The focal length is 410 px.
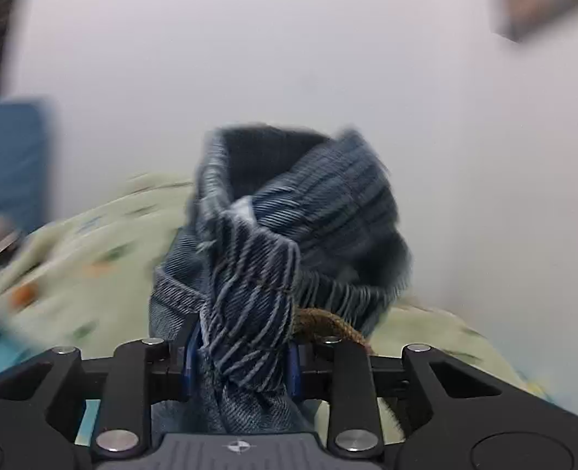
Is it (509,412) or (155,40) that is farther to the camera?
(155,40)

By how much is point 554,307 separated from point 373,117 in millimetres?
710

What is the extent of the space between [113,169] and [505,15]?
1.136 m

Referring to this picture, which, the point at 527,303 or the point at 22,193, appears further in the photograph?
the point at 22,193

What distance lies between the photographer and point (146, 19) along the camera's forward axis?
1039 mm

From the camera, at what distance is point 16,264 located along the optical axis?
0.563 meters

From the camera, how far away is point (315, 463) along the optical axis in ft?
0.177

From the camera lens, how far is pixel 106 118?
3.515 feet

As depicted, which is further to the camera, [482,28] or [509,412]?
[482,28]

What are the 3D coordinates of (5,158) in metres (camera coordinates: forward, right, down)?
(0.986, -0.836, -0.228)

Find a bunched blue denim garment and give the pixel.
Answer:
(277, 239)

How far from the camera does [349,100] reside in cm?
110.4

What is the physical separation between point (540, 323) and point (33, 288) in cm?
91.6

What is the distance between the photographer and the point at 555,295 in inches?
25.71

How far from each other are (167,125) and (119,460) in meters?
1.135

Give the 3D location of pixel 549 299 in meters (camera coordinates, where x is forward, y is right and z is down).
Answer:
(0.672, 0.512, 0.126)

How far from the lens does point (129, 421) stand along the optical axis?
0.061 metres

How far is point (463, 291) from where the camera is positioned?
106.1 centimetres
